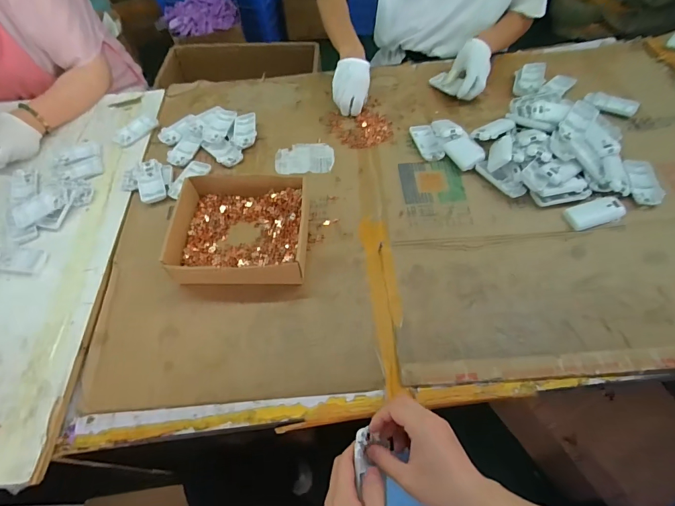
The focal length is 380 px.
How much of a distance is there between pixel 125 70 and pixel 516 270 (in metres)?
1.066

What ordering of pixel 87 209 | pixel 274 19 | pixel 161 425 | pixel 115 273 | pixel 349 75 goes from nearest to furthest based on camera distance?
pixel 161 425 < pixel 115 273 < pixel 87 209 < pixel 349 75 < pixel 274 19

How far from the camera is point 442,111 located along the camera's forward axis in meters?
0.802

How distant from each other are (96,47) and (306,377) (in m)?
0.872

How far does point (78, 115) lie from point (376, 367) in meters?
0.851

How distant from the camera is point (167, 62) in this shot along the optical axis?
1.204 m

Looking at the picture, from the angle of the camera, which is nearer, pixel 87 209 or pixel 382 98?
pixel 87 209

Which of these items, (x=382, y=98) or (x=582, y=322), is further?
(x=382, y=98)

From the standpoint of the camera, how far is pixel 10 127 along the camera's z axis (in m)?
0.738

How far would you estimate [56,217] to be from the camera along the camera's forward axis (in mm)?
678

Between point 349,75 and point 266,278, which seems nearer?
point 266,278

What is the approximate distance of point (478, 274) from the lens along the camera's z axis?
60.2 cm

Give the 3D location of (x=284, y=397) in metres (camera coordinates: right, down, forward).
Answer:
(-0.073, 0.202, 0.528)

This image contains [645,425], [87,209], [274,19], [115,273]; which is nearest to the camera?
[115,273]

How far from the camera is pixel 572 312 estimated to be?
0.568 metres

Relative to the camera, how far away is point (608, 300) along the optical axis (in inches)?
22.84

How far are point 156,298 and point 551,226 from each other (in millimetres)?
657

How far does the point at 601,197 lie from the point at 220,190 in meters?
0.657

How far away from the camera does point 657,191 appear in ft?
2.007

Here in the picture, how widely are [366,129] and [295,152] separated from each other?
152 millimetres

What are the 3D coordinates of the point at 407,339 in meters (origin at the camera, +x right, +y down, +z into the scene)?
(0.103, 0.127, 0.554)

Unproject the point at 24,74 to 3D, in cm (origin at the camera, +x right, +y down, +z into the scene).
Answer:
(-70.2, -40.1, 85.0)

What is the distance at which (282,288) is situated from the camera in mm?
600
